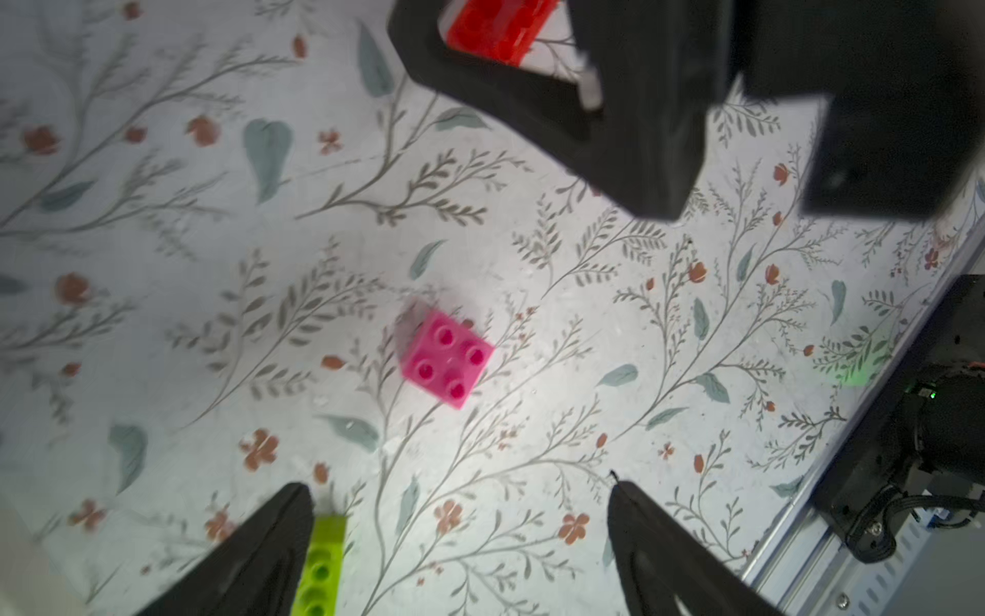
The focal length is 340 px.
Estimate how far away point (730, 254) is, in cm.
20.4
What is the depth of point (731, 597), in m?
0.060
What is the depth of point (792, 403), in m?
0.220
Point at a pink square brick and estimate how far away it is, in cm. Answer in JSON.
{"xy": [447, 358], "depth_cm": 15.3}
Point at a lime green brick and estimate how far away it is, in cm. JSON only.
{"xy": [319, 565], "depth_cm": 14.1}
